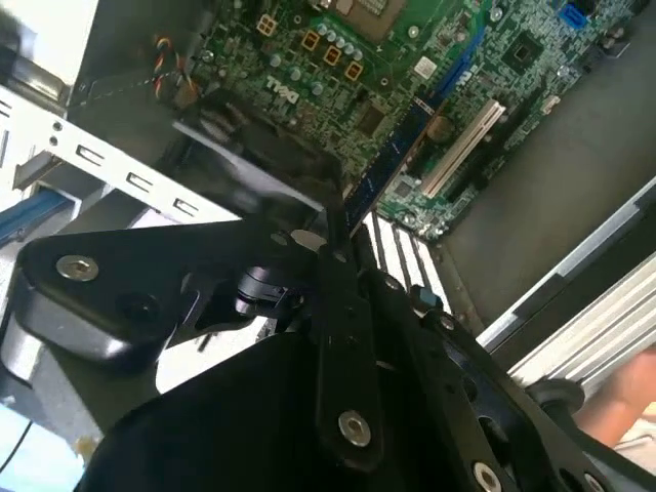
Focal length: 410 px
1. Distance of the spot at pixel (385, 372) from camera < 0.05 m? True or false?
false
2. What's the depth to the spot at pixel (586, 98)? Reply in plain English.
Looks like 0.283 m.
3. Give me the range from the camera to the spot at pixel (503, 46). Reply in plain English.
Roughly 0.288 m from the viewpoint.
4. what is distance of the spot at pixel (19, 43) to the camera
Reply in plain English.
0.162 m, roughly.
